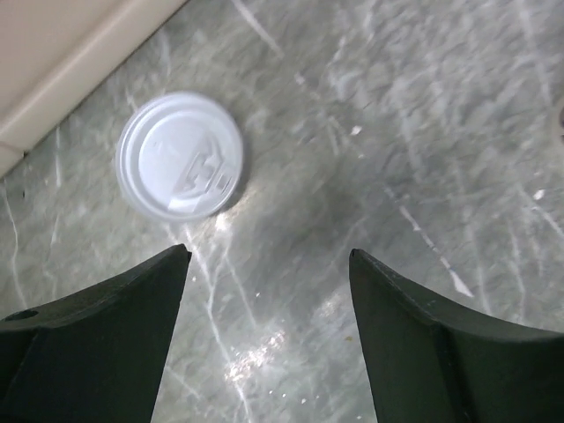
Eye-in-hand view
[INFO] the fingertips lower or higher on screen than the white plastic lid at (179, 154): lower
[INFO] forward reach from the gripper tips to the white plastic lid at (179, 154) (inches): 5
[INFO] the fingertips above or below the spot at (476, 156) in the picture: below
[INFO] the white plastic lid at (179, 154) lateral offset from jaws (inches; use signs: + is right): -3
